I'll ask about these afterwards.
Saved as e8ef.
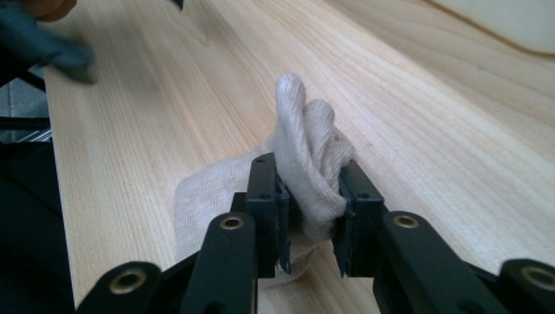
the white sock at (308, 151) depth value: 8 centimetres
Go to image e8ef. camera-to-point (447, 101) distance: 14 centimetres
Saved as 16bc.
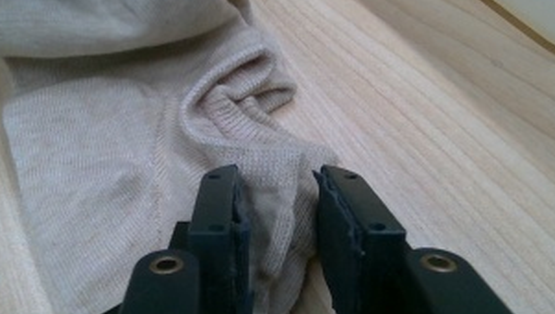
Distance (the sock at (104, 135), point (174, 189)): 3 centimetres
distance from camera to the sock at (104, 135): 11 centimetres
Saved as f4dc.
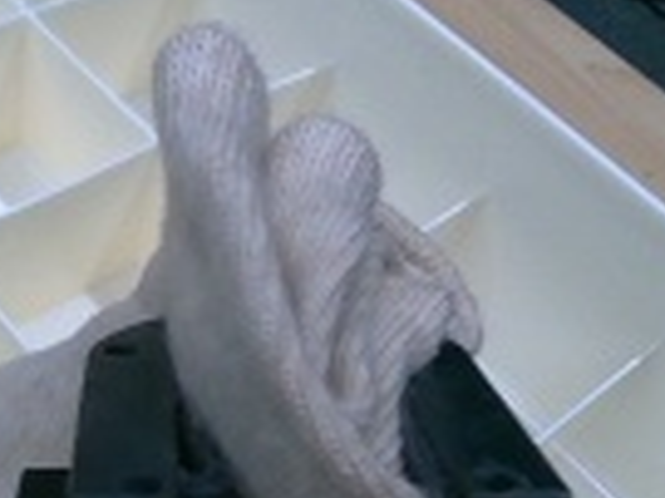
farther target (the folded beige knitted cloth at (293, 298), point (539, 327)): point (539, 327)
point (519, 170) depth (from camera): 28 centimetres
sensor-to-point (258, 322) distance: 8 centimetres
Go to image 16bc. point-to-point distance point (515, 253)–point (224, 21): 11 centimetres
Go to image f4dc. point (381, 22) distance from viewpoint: 29 centimetres
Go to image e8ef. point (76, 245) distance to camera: 15 centimetres
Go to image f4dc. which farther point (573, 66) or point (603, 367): point (573, 66)
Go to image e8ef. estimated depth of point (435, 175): 13 centimetres
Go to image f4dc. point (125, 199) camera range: 27 centimetres
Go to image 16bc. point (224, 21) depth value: 13 centimetres
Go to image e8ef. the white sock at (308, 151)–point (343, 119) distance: 8 centimetres
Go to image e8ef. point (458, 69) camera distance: 15 centimetres
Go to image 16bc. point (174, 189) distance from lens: 10 centimetres
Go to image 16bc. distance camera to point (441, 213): 12 centimetres
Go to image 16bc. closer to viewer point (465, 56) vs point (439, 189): point (439, 189)
